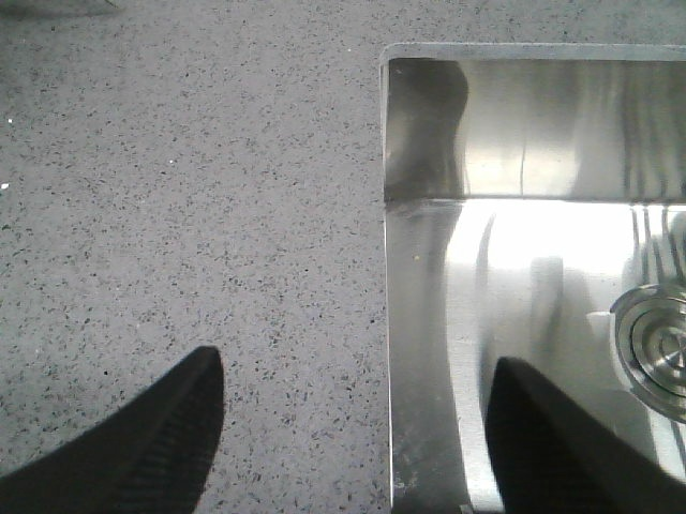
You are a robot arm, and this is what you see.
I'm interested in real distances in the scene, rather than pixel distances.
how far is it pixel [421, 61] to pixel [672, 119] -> 8.7 in
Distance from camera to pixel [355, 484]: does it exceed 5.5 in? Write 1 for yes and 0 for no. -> 1
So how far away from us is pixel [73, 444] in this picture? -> 3.1 in
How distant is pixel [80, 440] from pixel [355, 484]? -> 7.8 in
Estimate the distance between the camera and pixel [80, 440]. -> 3.1 in
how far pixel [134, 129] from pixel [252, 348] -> 7.0 in
